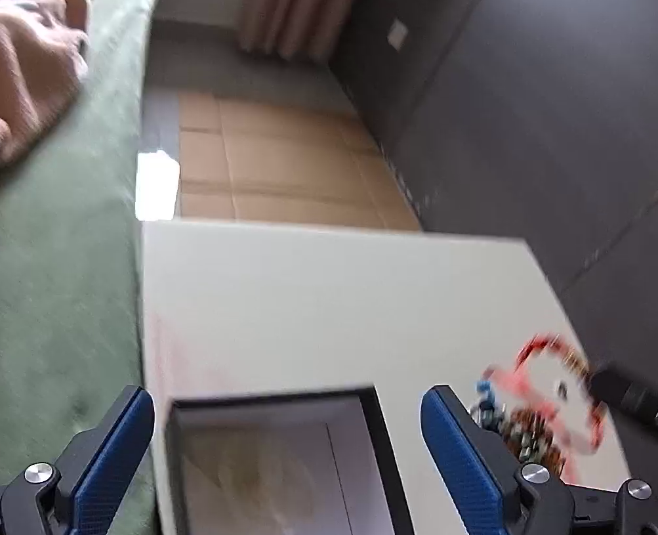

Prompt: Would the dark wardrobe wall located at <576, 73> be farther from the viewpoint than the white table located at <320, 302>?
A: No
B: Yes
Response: B

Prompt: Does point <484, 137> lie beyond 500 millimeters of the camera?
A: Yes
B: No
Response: A

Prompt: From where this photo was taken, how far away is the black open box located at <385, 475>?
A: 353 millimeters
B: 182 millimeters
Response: B

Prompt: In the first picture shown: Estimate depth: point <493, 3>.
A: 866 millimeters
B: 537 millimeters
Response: A

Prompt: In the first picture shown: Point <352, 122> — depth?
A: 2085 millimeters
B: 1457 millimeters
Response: B

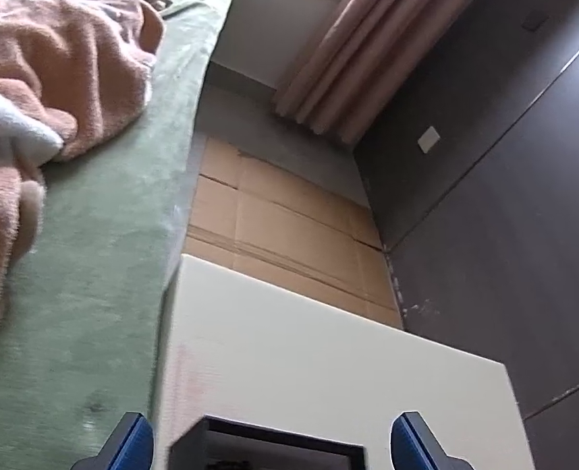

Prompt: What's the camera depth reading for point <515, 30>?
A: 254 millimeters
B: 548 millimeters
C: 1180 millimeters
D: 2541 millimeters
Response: C

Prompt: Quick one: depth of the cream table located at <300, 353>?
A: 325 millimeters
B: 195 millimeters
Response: A

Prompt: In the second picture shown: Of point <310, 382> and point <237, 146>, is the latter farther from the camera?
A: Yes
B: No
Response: A

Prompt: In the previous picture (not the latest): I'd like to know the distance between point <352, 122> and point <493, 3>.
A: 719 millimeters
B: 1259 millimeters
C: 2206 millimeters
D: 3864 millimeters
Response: A

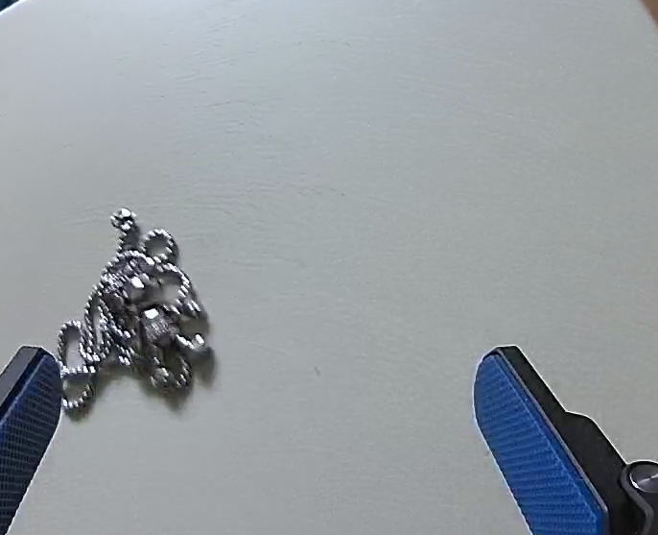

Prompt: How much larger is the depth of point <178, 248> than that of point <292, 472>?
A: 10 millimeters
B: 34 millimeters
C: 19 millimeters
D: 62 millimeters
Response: B

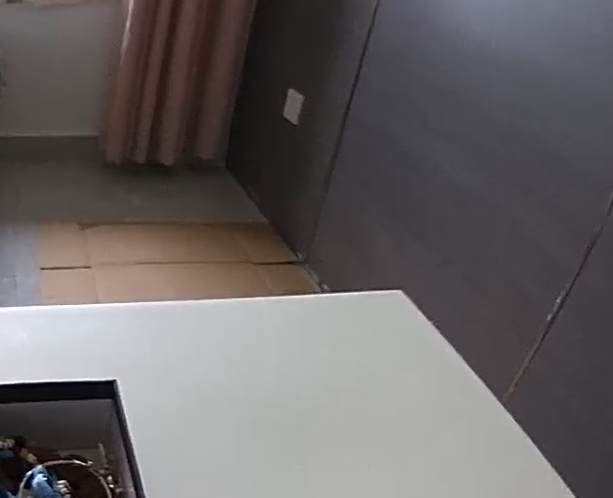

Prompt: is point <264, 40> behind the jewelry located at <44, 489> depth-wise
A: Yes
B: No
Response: A

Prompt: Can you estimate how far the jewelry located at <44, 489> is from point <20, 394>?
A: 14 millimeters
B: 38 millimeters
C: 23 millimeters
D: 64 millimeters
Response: D

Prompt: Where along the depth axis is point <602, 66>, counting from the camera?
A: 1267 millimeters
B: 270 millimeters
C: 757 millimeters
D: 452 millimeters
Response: C

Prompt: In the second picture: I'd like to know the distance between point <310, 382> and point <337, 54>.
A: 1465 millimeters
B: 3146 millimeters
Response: A

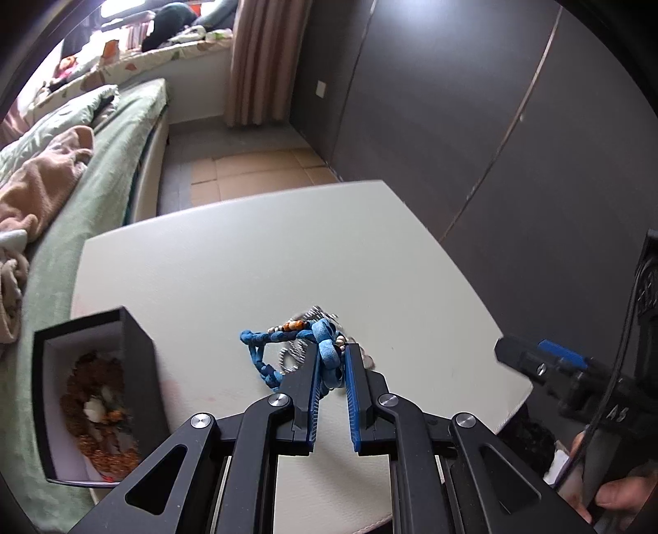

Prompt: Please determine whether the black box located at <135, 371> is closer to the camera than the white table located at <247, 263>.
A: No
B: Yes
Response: B

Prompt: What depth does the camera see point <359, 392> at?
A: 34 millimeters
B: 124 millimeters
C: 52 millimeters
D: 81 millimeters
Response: D

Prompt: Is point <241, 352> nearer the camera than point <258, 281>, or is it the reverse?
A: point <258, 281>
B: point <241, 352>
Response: B

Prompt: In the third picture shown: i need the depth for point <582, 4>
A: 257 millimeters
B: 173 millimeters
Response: B

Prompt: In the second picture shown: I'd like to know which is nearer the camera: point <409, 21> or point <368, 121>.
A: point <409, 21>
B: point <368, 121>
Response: A

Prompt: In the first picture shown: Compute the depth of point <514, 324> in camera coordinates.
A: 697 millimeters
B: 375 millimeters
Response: B

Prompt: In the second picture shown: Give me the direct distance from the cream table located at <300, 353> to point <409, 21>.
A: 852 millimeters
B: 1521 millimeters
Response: B

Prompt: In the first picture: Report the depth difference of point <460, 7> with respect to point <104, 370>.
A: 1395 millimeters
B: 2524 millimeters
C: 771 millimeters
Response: C

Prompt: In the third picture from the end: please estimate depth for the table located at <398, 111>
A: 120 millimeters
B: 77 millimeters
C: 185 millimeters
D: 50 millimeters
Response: C

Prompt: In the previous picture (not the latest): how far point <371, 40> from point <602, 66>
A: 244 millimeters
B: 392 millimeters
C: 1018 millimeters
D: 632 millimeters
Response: D

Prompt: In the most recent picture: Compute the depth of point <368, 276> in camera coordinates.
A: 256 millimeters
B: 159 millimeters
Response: A

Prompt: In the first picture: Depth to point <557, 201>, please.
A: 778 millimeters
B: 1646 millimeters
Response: A

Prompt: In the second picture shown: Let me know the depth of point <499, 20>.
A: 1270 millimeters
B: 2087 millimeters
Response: A

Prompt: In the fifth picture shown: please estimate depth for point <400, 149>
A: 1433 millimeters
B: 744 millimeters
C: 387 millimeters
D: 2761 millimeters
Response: B

